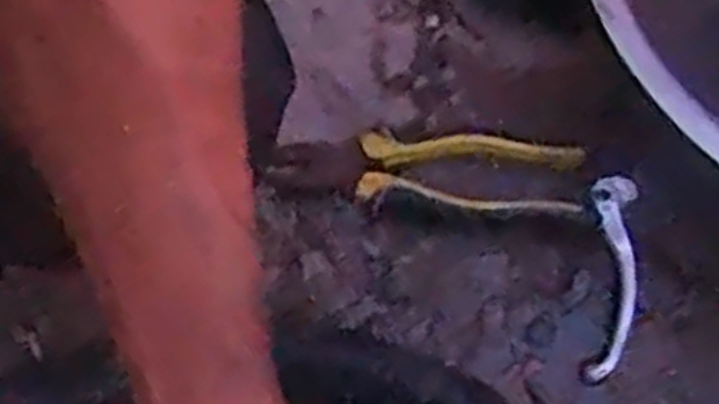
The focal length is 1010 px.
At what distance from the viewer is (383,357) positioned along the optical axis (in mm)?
556

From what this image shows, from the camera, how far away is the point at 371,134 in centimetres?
57.5

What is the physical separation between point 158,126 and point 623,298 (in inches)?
13.56

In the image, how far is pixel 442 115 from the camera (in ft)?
1.96

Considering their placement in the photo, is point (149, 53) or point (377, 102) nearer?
point (149, 53)

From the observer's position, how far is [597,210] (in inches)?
22.36

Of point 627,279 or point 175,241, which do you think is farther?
point 627,279

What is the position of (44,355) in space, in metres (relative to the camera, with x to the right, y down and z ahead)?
(-0.171, 0.083, 0.543)

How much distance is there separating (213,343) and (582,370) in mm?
299

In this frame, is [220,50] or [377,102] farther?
[377,102]

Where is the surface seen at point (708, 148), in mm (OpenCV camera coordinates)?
(167, -26, 485)

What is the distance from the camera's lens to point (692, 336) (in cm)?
56.5

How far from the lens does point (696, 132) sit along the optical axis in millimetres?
486

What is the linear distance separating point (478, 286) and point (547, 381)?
0.06 m

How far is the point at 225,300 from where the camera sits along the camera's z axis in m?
0.30

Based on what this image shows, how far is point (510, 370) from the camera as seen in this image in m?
0.55

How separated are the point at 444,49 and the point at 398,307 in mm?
163

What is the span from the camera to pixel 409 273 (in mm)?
564

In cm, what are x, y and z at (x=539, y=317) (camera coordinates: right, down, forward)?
(9.9, 6.4, 55.6)

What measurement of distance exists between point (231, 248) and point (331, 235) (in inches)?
10.47

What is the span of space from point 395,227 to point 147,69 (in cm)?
29.2
